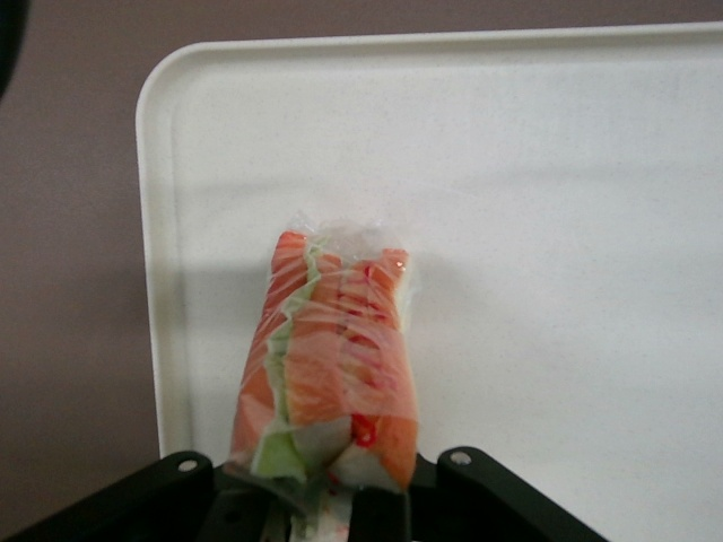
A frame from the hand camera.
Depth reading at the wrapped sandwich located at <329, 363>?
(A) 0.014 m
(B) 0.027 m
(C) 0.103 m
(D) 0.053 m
C
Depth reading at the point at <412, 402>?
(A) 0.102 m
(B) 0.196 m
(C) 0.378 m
A
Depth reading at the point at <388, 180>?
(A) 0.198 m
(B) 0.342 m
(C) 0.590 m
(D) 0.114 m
A
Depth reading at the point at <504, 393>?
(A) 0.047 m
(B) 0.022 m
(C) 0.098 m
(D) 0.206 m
D
